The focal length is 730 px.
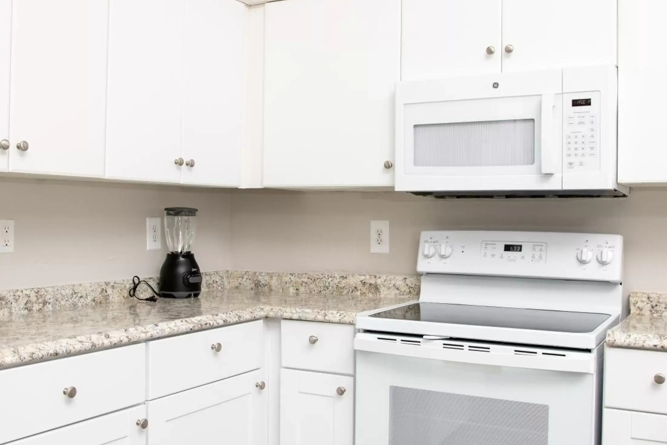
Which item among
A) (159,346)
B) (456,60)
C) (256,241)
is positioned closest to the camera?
(159,346)

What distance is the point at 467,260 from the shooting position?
2582mm

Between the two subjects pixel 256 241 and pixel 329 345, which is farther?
pixel 256 241

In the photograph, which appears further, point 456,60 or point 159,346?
point 456,60

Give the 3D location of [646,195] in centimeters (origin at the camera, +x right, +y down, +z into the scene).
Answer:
(103, -9, 244)

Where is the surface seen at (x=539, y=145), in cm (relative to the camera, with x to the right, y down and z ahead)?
(62, -23, 222)

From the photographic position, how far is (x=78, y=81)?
2.08m

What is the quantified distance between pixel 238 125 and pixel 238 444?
1143mm

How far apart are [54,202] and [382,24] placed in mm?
1250

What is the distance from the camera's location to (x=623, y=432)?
1.96m

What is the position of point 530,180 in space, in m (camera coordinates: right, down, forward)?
(0.60, -0.13, 2.24)

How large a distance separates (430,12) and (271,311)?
1.12 metres

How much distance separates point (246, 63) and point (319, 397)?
4.16ft

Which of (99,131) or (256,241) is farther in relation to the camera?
(256,241)

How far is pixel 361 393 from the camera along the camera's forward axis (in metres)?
2.25

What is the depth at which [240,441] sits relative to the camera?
233 centimetres

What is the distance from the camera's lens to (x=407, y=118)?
2424mm

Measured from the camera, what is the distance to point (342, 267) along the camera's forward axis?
2.95 metres

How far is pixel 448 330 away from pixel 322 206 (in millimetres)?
1043

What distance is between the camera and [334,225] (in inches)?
117

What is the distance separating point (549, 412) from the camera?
1988 millimetres

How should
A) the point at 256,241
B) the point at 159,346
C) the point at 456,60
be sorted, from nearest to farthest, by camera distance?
the point at 159,346, the point at 456,60, the point at 256,241

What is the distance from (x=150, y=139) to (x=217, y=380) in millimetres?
787
